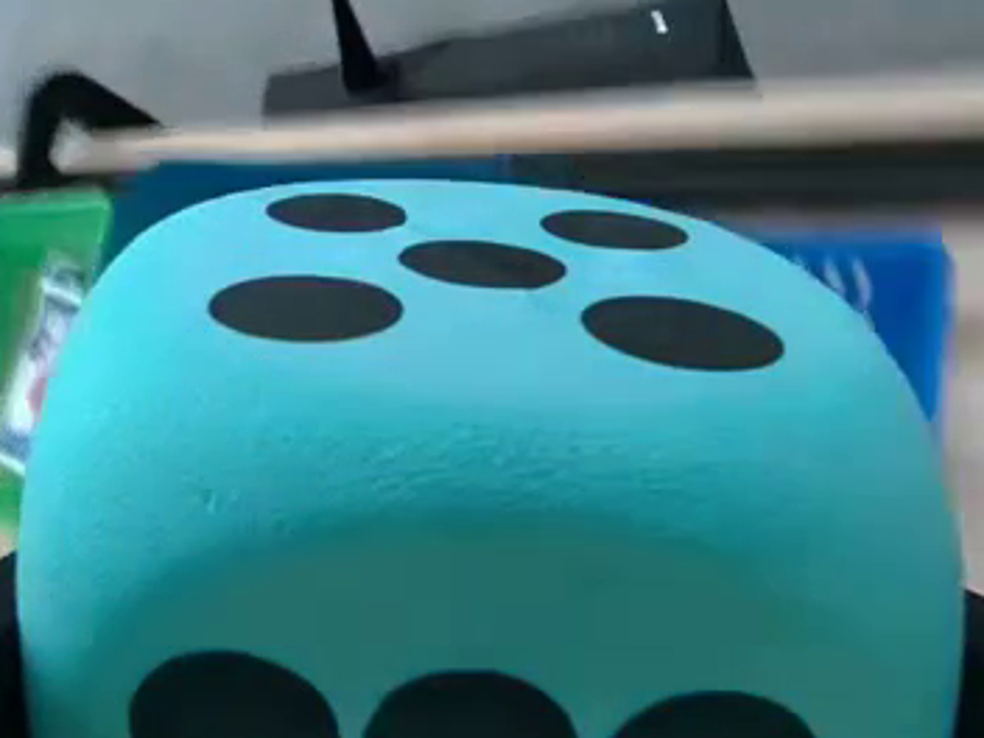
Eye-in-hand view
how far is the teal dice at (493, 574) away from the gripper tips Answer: about 49 millimeters
